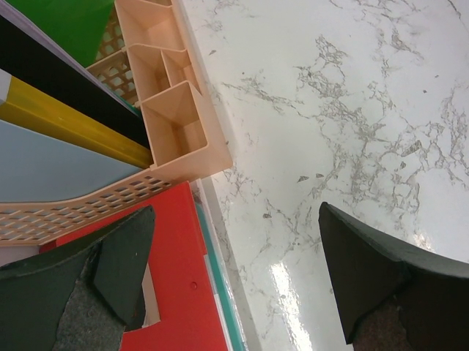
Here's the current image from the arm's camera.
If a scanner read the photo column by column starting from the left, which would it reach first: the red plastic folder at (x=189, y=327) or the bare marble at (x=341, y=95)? the red plastic folder
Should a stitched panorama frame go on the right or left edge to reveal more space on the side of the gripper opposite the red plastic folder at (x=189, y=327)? right
